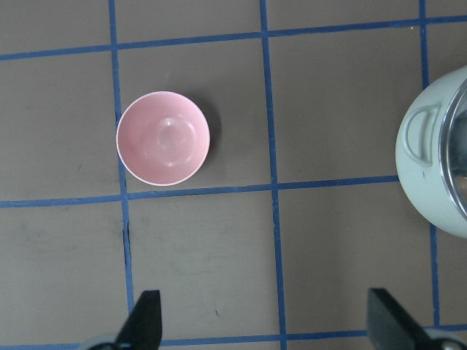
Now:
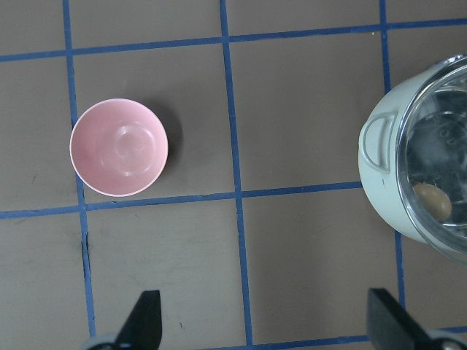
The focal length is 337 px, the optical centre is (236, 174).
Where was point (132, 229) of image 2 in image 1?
[171, 218]
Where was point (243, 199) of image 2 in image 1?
[279, 191]
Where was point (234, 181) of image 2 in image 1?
[271, 173]
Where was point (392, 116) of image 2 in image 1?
[435, 109]
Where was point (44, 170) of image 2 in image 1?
[89, 160]
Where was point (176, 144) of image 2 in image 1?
[215, 137]
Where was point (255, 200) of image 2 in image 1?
[291, 193]
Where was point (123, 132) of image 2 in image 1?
[166, 124]
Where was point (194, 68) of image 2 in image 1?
[233, 63]
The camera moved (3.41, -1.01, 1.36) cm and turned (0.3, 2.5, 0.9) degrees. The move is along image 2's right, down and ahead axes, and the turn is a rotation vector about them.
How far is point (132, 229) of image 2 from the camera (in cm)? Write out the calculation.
Same point in image 1: (171, 218)
Lens distortion: small
Without the rotation = (171, 218) rotated by (-0.3, -2.5, -0.9) degrees = (156, 221)
Disparity in x = 156 − 132 = 24 px
Pixels from centre = 156 − 236 = -80 px
Depth = (focal length × move right − pixels from centre × move ahead) / disparity = (337 × 3.41 − (-80) × 1.36) / 24 = (1149.17 − (-108.8)) / 24 = 1257.97 / 24 = 52.4 cm
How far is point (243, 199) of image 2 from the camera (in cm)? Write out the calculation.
Same point in image 1: (279, 191)
Lens distortion: small
Without the rotation = (279, 191) rotated by (-0.3, -2.5, -0.9) degrees = (264, 192)
Disparity in x = 264 − 243 = 21 px
Pixels from centre = 264 − 236 = 28 px
Depth = (focal length × move right − pixels from centre × move ahead) / disparity = (337 × 3.41 − 28 × 1.36) / 21 = (1149.17 − 38.08) / 21 = 1111.09 / 21 = 52.9 cm
